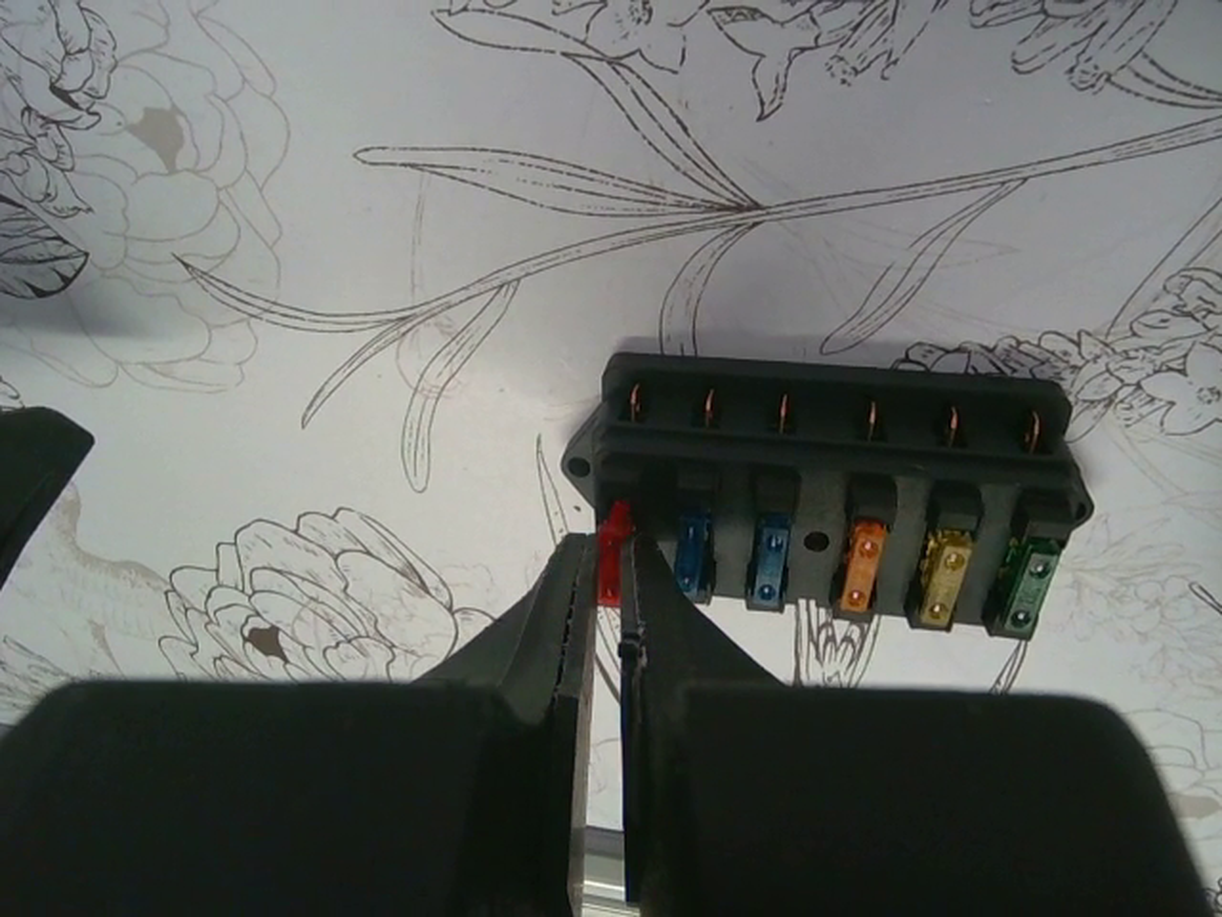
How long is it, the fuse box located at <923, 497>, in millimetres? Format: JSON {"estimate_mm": 108}
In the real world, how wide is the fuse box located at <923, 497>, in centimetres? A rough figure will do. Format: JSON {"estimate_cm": 5}
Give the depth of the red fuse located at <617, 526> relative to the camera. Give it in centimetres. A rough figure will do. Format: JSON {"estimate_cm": 15}
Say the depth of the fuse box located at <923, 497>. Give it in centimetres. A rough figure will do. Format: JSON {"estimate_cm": 15}
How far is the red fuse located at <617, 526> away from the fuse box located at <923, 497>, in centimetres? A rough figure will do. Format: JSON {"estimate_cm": 6}
